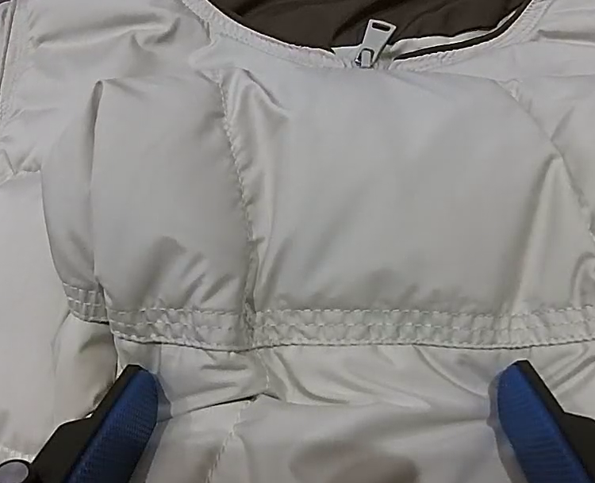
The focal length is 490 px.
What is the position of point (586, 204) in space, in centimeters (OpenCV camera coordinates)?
(8.1, -1.1, 11.8)

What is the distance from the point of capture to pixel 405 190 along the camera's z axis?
11.9 cm

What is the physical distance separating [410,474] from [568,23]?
6.92 inches

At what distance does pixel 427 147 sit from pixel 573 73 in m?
0.081

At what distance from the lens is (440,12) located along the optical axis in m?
0.177

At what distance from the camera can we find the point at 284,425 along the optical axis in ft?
0.347

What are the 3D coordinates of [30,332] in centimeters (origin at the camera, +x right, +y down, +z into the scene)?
(-7.9, 2.7, 12.6)

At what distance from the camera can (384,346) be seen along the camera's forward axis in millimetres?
113

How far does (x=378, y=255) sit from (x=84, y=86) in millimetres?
132

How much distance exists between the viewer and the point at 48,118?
0.543 ft

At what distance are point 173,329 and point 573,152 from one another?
12.2cm

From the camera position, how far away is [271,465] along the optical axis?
10.1cm

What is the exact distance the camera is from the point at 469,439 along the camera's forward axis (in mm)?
102

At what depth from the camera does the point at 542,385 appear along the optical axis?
92 millimetres

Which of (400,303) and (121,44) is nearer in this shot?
(400,303)

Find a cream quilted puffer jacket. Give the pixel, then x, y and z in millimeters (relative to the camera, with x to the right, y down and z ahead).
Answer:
[369, 170], at (18, -18, 122)

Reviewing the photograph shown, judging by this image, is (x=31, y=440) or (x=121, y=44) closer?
(x=31, y=440)
